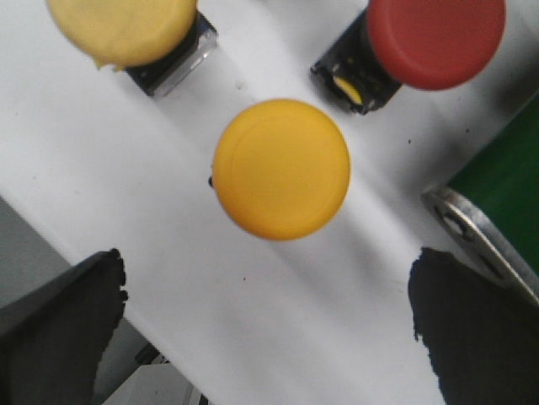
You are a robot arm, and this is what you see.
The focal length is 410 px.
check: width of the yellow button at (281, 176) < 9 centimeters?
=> yep
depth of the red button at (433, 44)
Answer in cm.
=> 11.2
